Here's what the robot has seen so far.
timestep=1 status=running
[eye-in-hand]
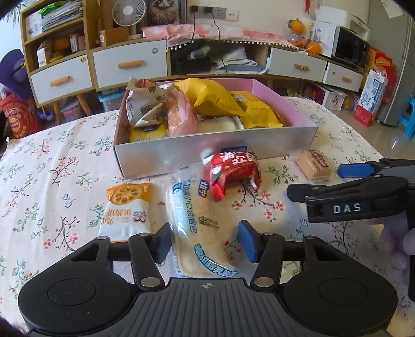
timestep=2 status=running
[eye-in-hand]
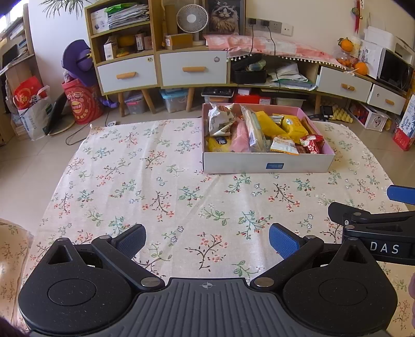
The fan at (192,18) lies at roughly 796 mm from the camera.
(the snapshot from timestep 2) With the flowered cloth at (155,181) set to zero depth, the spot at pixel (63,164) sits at 545 mm.
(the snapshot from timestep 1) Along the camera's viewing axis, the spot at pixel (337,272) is 56 mm out.
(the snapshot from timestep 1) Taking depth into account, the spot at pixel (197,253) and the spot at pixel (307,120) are 230 mm apart.
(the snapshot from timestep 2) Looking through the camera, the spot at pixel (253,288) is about 58 mm away.
